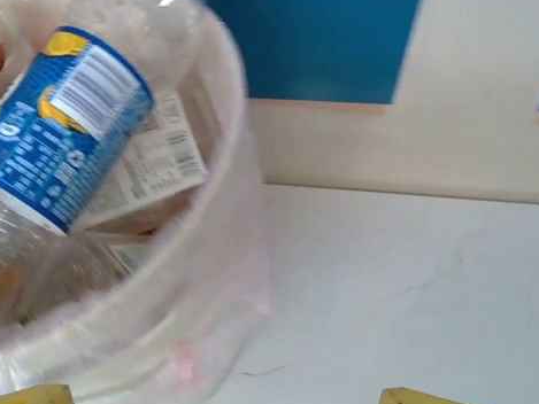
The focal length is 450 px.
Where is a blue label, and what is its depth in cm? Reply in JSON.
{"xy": [48, 144], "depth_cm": 18.4}
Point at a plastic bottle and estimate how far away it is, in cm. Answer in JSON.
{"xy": [35, 161], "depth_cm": 18.1}
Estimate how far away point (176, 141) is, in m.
0.280
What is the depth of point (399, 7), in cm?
33.6
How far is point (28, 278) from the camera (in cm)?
20.4
